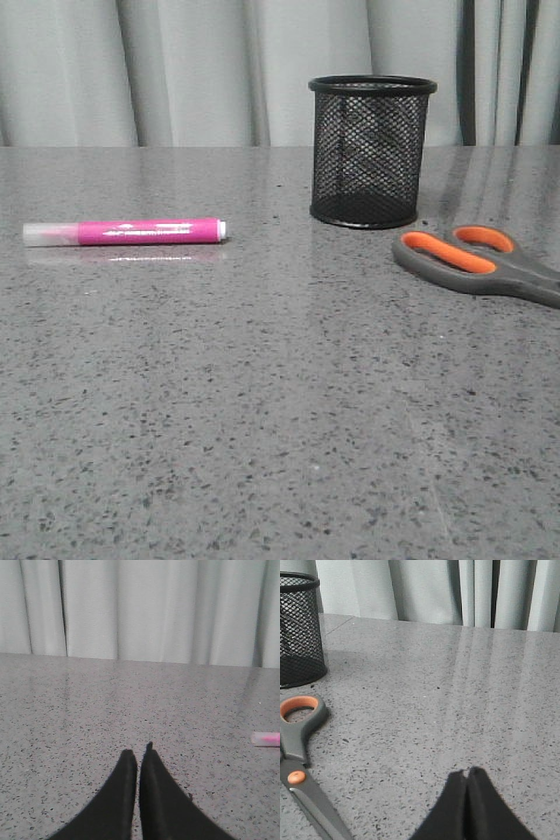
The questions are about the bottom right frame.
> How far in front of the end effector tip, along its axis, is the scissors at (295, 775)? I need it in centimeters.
8.9 centimeters
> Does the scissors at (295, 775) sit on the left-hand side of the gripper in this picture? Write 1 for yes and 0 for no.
1
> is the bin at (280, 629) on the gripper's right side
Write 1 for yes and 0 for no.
0
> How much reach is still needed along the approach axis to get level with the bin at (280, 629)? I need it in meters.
0.227 meters
